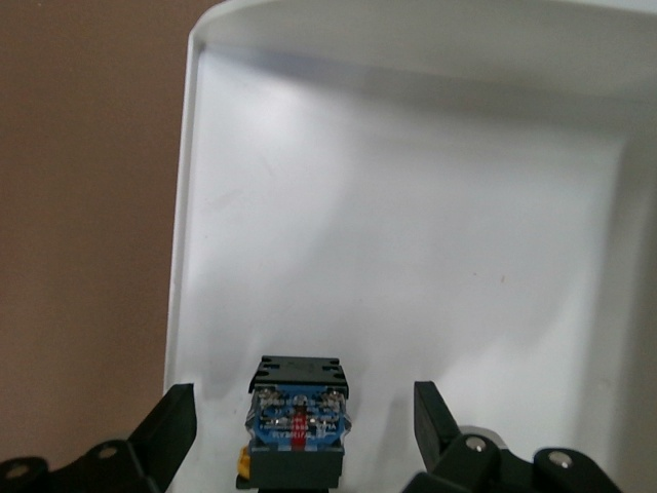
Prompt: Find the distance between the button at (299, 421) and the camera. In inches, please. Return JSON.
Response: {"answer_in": 5.4}

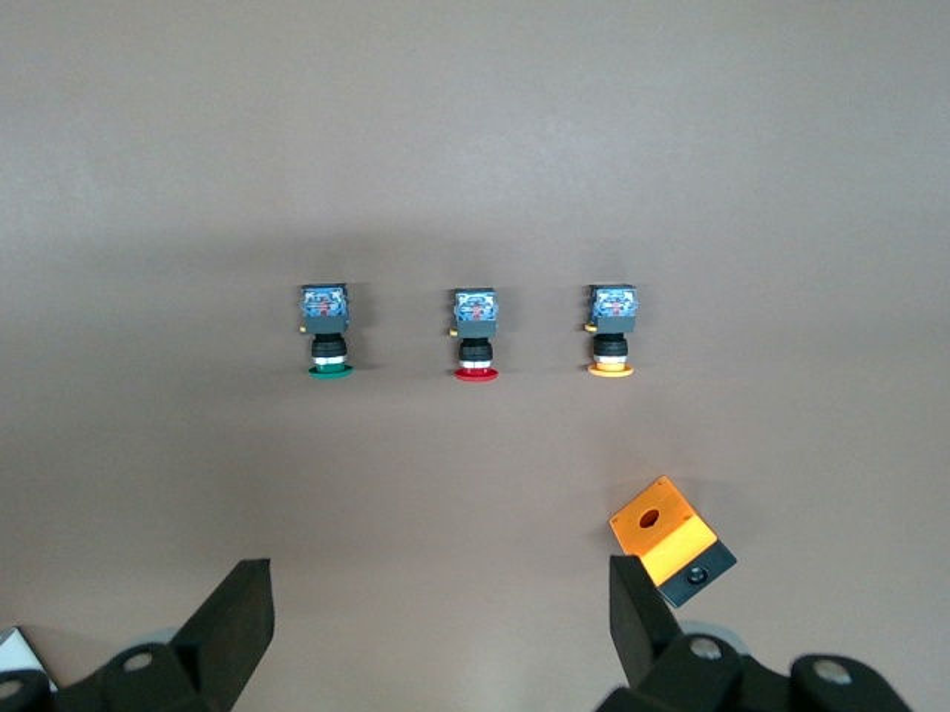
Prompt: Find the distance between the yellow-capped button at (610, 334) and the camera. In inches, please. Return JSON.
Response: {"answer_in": 19.4}

